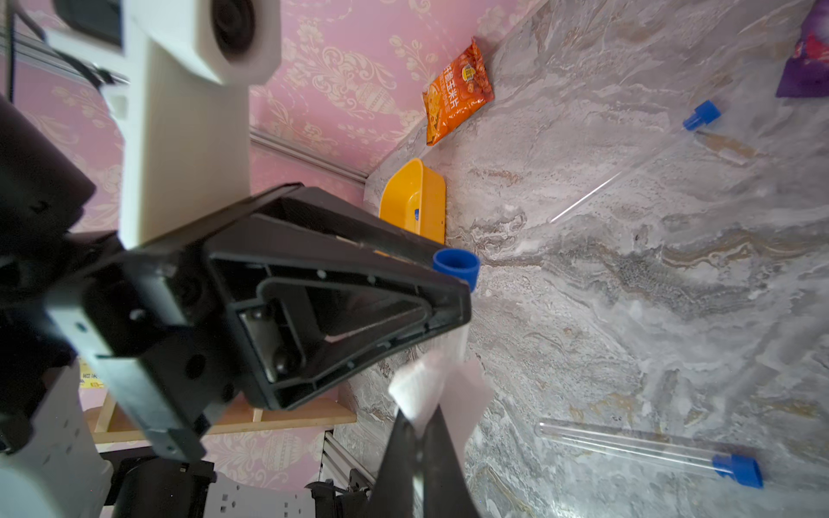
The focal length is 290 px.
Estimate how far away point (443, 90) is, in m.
0.539
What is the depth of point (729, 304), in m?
0.213
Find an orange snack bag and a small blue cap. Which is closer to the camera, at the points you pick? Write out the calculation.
Orange snack bag: at (459, 92), depth ~ 51.2 cm
Small blue cap: at (453, 261), depth ~ 10.4 cm
Depths: 10.4 < 51.2
Closer to the camera: small blue cap
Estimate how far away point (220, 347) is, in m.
0.097
